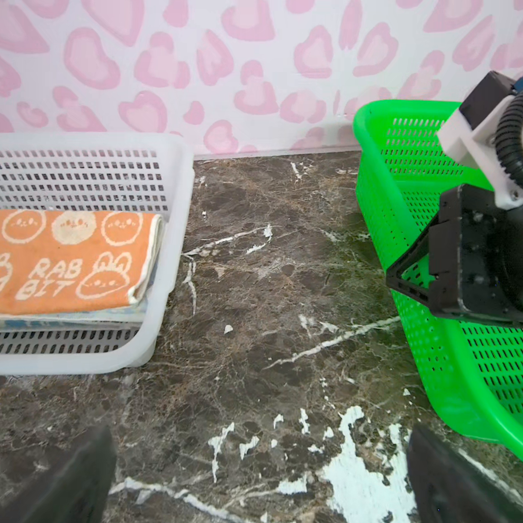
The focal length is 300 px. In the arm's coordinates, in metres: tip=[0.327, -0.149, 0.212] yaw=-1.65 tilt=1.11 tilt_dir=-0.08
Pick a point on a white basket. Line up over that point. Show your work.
White basket: pixel (54, 171)
Spot straight below the gripper: (254, 488)
Gap right in the image ~ -0.250 m
Gap up in the image ~ 0.309 m
Image right, in the arm's axes = (cos(yaw), sin(yaw)) = (cos(-1.65), sin(-1.65)) = (-0.079, -0.997)
Image up, in the arm's axes = (-sin(yaw), cos(yaw)) = (0.997, -0.079)
Move = gap right * image right + gap up * image up = -0.250 * (-0.079, -0.997) + 0.309 * (0.997, -0.079) = (0.328, 0.225) m
Goal = tip + move = (0.327, -0.149) + (0.328, 0.225) = (0.655, 0.076) m
Distance to move = sqrt(0.328**2 + 0.225**2) = 0.398 m
Lined up already (within 0.02 m)? 0.398 >= 0.02, so no
